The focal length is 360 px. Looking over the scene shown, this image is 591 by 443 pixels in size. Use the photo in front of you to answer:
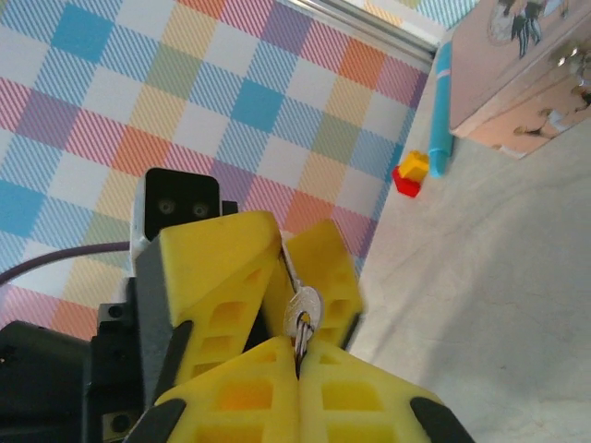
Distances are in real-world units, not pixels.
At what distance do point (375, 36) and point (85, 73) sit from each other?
0.583 m

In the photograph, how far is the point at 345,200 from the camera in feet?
2.520

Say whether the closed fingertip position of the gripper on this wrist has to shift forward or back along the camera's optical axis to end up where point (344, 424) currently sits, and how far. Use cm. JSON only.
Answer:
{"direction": "back", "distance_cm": 3.5}

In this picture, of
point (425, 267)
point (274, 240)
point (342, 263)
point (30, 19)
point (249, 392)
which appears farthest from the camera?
point (30, 19)

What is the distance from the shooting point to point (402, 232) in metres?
0.595

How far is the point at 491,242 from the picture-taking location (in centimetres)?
39.2

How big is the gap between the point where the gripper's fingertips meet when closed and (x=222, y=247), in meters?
0.035

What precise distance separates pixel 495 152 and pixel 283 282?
39.6cm

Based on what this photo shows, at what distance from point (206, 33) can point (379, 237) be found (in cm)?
52.4

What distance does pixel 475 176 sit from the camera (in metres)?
0.458

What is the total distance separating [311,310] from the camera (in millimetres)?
90

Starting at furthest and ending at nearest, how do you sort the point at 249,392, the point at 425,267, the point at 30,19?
the point at 30,19
the point at 425,267
the point at 249,392

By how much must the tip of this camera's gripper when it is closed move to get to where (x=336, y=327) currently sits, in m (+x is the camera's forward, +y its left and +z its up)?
(0.038, -0.015, -0.003)

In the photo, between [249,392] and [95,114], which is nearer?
[249,392]

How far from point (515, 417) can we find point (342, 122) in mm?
605

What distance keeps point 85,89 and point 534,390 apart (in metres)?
0.800

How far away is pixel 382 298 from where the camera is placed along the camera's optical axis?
0.579m

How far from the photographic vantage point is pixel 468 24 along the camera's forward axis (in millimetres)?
431

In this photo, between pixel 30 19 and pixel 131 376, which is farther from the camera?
pixel 30 19

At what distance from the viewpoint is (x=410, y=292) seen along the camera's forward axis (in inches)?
20.07

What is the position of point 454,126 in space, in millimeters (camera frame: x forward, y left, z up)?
(380, -172, 101)

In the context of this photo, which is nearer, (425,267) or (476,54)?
(476,54)

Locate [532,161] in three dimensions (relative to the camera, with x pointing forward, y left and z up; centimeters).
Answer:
(37.5, -25.2, 6.4)

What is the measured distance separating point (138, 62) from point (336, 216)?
1.620 ft

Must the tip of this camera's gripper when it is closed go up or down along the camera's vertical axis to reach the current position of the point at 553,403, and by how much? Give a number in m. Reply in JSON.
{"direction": "down", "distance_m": 0.102}

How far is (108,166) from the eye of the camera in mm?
684

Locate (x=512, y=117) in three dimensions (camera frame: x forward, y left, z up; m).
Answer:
(0.347, -0.214, 0.101)
